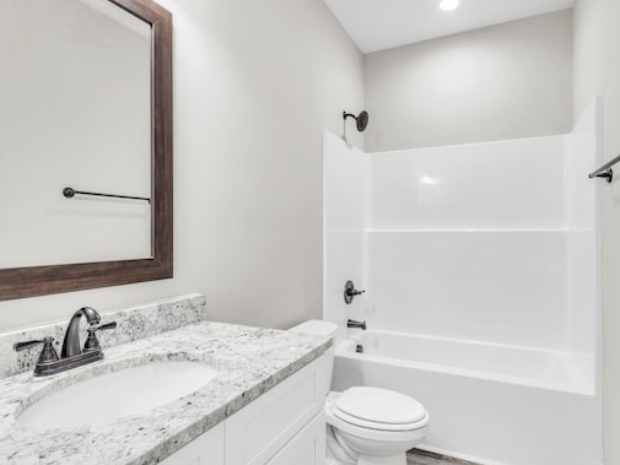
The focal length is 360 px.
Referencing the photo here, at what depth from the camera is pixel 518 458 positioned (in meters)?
1.79

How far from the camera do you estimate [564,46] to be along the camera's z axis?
2.45m

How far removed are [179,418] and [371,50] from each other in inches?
127

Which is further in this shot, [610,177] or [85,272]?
[610,177]

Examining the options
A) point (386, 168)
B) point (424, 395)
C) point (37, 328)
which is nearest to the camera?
point (37, 328)

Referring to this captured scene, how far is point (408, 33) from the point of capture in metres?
2.81

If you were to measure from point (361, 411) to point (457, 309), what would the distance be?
144 centimetres

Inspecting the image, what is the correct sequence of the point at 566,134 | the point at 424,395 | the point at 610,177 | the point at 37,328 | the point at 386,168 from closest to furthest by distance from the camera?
the point at 37,328
the point at 610,177
the point at 424,395
the point at 566,134
the point at 386,168

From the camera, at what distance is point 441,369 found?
6.53 feet

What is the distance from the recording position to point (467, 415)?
191cm

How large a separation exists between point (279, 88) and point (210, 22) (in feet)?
1.73

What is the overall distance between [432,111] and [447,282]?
141 centimetres

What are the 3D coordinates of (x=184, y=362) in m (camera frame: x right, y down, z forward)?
(-0.35, 0.37, 1.05)

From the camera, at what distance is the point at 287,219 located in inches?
81.0

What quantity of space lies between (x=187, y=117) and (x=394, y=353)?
7.55 feet

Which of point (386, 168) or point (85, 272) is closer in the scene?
point (85, 272)

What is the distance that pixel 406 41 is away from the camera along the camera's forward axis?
115 inches

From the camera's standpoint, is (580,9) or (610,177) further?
(580,9)

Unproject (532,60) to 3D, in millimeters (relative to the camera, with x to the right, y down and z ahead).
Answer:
(1656, -1276, 2553)

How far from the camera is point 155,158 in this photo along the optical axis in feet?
4.30

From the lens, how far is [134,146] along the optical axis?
126 centimetres

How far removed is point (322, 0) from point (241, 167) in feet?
5.04

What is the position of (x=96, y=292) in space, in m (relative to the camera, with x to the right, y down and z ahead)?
(-0.64, 0.18, 1.14)
